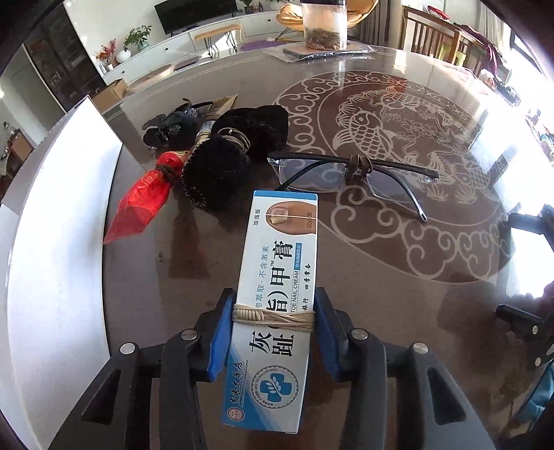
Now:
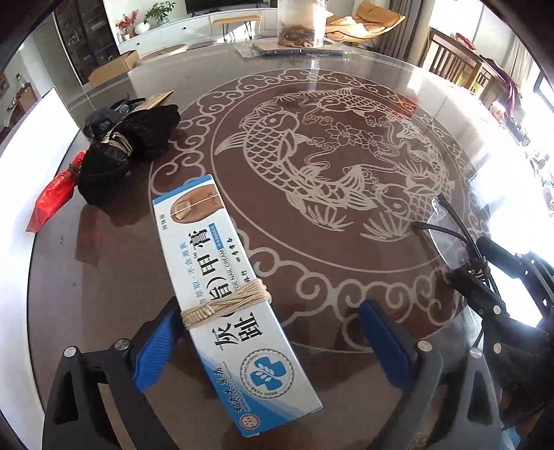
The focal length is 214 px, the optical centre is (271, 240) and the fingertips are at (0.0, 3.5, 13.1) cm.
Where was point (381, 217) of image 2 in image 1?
[460, 188]
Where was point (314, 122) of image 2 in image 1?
[390, 119]
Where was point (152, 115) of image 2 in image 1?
[265, 111]
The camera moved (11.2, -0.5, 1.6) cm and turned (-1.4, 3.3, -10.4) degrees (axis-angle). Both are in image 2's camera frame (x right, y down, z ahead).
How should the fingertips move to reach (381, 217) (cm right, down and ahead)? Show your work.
Same point in image 1: (460, 188)
Lens distortion: too large to triangulate
Depth by eye ~ 14.5 cm
Right of the camera ~ 8.3 cm
Down from the camera ~ -1.7 cm
From the fingertips = (right, down, depth) - fingertips = (8.3, -1.7, 14.5) - (0.0, 3.5, 13.1) = (8.3, -5.2, 1.4) cm
Between the fingers? no
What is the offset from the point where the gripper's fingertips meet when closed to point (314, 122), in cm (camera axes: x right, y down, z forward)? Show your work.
Same point in image 1: (390, 119)
Lens distortion: too large to triangulate
Depth by eye ~ 18.4 cm
Right of the camera ~ 4.2 cm
Down from the camera ~ -11.6 cm
From the fingertips = (right, down, depth) - fingertips = (4.2, -11.6, 18.4) - (0.0, 3.5, 13.1) = (4.2, -15.1, 5.3) cm
Between the fingers? no
